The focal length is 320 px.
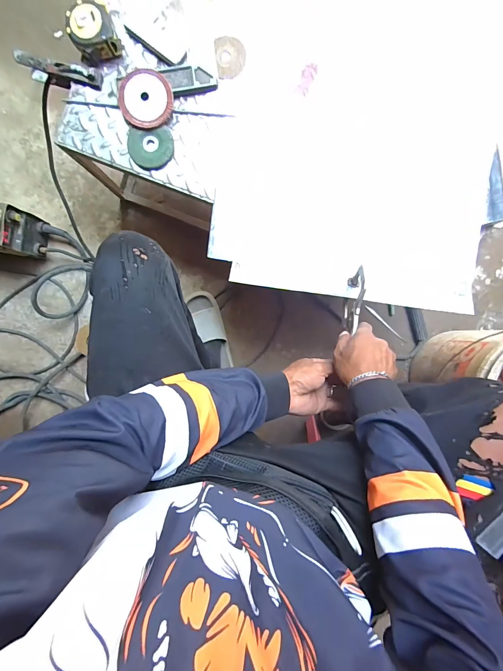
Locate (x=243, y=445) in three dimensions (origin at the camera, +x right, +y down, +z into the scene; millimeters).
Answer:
(-11, 147, 432)

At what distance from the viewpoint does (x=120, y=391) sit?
1.262 feet

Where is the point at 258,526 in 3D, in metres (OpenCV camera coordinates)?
(0.007, 0.177, 0.299)

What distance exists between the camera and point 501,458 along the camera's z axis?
13.98 inches

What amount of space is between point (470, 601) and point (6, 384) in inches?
43.48

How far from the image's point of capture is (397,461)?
0.359 m

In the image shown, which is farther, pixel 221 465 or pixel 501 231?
pixel 501 231

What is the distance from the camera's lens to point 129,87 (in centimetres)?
56.8

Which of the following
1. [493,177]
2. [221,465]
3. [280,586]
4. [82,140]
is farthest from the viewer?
[493,177]

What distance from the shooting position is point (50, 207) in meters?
0.913

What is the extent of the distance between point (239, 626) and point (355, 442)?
0.270m

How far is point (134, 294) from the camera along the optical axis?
410 mm

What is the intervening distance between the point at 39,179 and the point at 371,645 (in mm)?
1165

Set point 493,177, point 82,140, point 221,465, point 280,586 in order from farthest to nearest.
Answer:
1. point 493,177
2. point 82,140
3. point 221,465
4. point 280,586

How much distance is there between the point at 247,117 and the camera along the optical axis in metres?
0.598

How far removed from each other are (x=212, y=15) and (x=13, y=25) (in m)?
0.696

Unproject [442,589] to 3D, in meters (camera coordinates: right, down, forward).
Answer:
(0.164, 0.218, 0.277)

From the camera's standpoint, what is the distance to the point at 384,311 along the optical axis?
911mm

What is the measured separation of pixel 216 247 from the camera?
2.032ft

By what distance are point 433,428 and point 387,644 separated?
221 millimetres

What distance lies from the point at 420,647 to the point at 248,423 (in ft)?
0.842

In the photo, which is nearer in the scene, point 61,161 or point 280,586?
point 280,586
